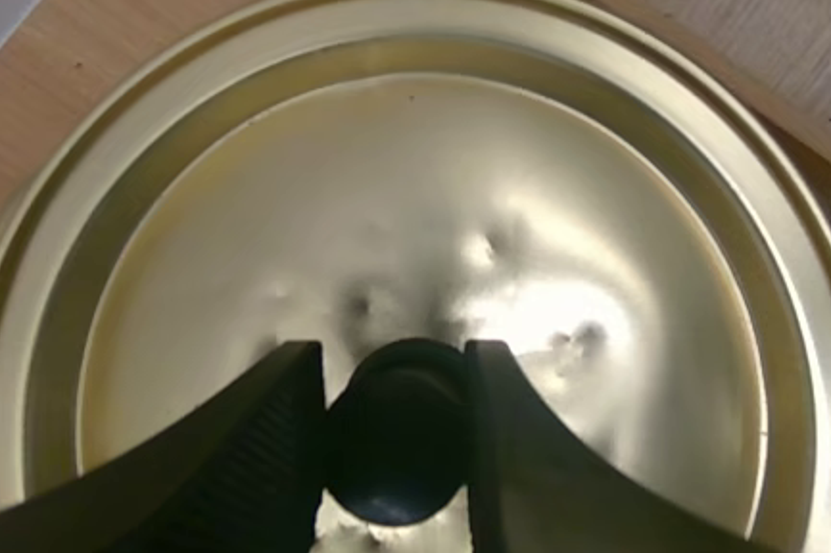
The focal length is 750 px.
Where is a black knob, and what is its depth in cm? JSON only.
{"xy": [400, 429], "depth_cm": 11.8}
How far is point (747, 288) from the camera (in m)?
0.145
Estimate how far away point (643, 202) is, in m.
0.148
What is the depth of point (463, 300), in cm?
14.9
